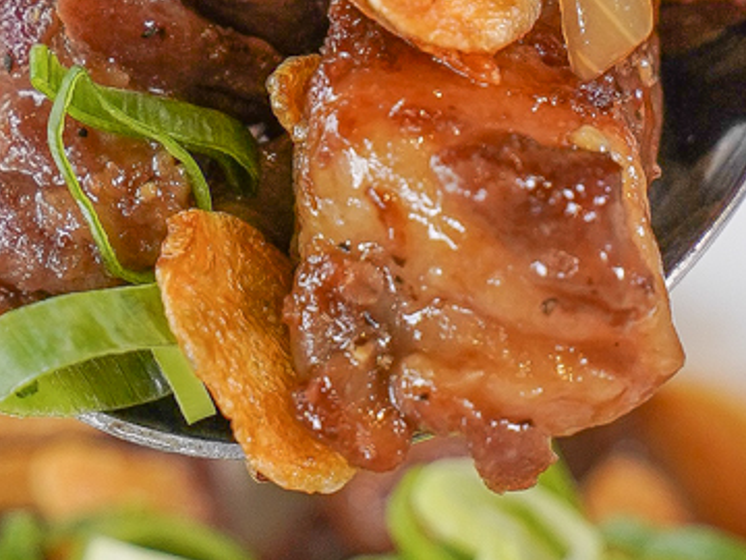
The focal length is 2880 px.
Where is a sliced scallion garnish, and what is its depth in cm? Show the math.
Location: (154, 123)
Edge pixels: (30, 67), (257, 171)
Size in pixels = √((257 − 30)² + (171 − 67)²) = 250 px
Real size ≈ 1.4 cm
Depth = focal length × real size / size in pixels = 2880 × 1.4 / 250 = 16.1 cm
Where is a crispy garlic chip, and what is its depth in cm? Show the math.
Location: (243, 343)
Edge pixels: (187, 210), (305, 492)
Size in pixels = √((305 − 187)² + (492 − 210)²) = 306 px
Real size ≈ 1.6 cm
Depth = focal length × real size / size in pixels = 2880 × 1.6 / 306 = 15.1 cm
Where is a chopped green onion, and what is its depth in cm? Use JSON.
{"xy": [83, 355], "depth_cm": 15.9}
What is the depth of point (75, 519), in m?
0.217
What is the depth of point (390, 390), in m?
0.154
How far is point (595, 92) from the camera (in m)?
0.157
